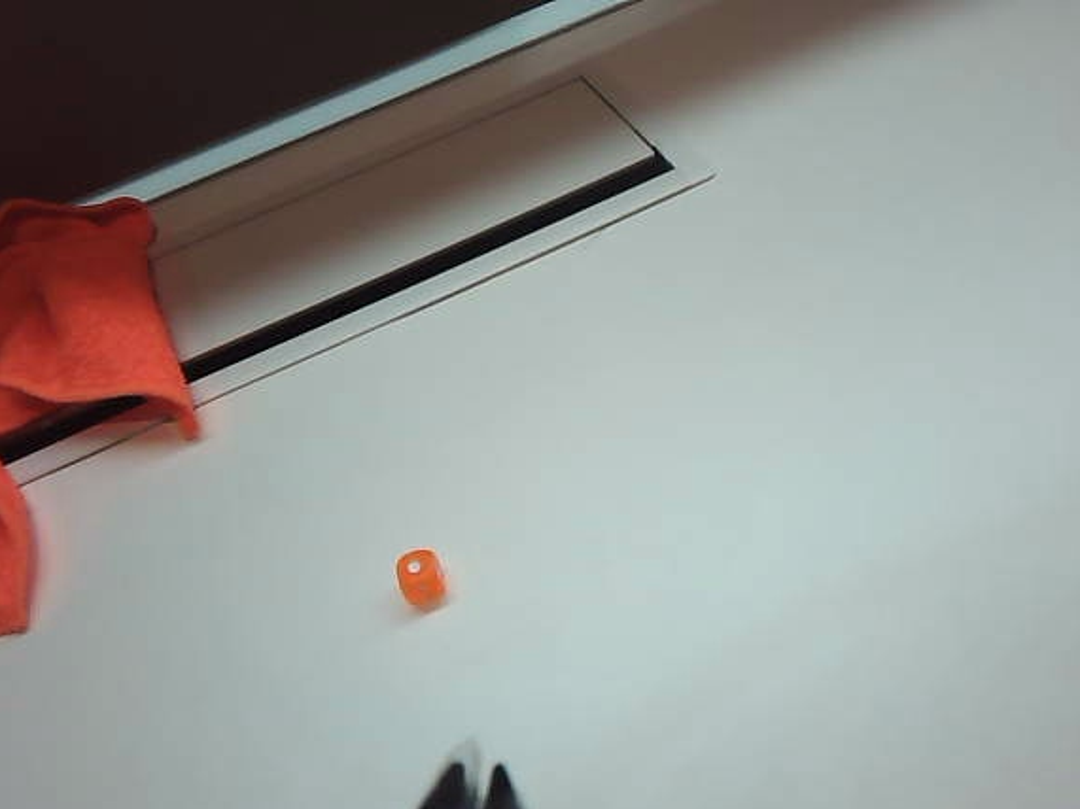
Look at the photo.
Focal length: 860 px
Which direction, right or left, would a robot push the tiny orange dice to get it to the orange cloth at (50, 341)? Left.
Can you tell me if the tiny orange dice is too wide for a gripper that opens to 1 inch? Write 1 for yes and 0 for no. 0
On the screen, to get to the orange cloth at (50, 341), which vertical direction does the tiny orange dice need to take? Up.
